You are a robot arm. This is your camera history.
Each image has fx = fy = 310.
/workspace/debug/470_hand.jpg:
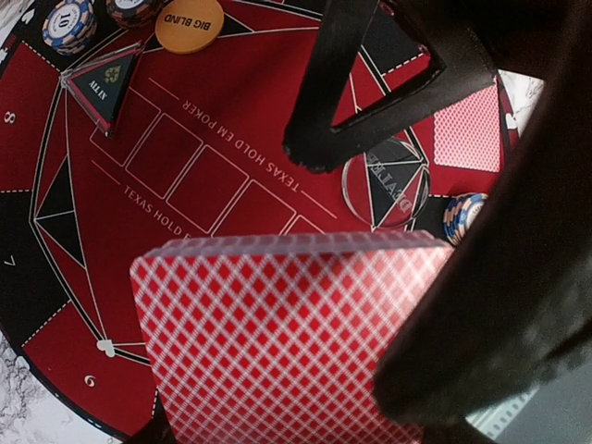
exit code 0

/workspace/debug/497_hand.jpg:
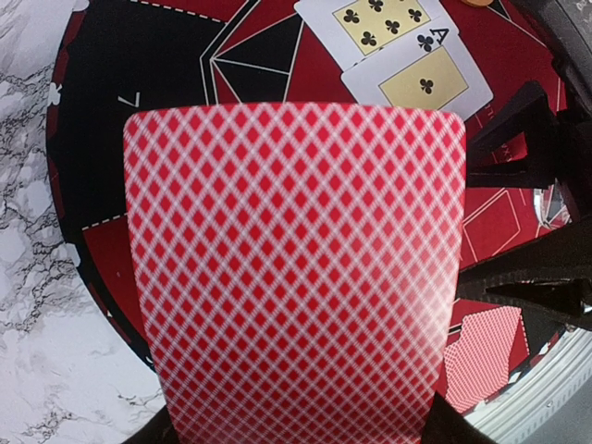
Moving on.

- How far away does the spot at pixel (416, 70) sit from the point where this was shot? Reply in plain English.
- The depth is 158 mm.
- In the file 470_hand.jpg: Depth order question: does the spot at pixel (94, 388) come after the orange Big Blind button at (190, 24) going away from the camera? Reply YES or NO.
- YES
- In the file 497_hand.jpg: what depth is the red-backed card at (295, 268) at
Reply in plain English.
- Maybe 54 mm.
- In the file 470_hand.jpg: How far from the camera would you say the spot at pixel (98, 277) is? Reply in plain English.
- Maybe 188 mm.
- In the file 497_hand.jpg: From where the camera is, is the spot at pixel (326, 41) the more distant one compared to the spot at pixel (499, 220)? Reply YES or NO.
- NO
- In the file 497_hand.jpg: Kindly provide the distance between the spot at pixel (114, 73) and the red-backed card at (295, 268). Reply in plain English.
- Roughly 160 mm in a straight line.
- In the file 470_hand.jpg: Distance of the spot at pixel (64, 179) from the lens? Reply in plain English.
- Estimated at 177 mm.
